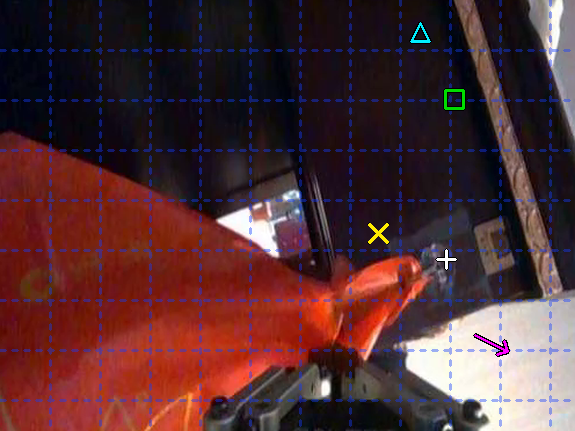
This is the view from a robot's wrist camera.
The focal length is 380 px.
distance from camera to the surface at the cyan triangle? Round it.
Approximately 29 centimetres.
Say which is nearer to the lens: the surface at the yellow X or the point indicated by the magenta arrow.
The surface at the yellow X.
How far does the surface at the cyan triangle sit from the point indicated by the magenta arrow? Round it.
Approximately 253 centimetres.
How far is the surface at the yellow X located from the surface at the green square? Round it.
Approximately 10 centimetres.
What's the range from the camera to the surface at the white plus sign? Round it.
Approximately 26 centimetres.
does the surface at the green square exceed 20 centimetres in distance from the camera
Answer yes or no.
Yes.
